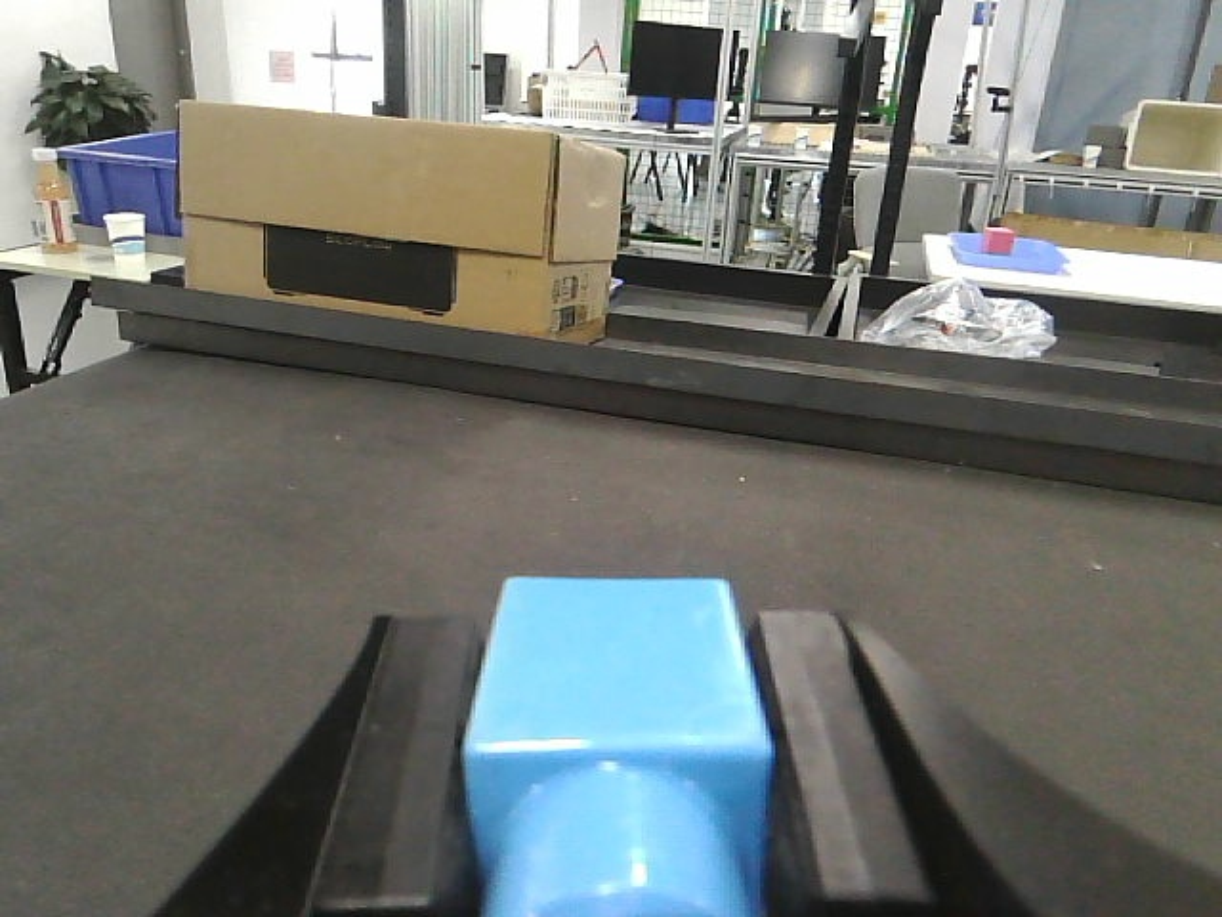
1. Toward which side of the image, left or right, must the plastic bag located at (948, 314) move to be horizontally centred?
Left.
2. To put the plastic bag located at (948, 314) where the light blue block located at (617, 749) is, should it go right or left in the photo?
Left.
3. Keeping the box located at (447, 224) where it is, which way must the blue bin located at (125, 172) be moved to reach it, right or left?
Right.
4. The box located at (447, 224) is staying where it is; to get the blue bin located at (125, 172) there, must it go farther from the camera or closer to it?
Closer.
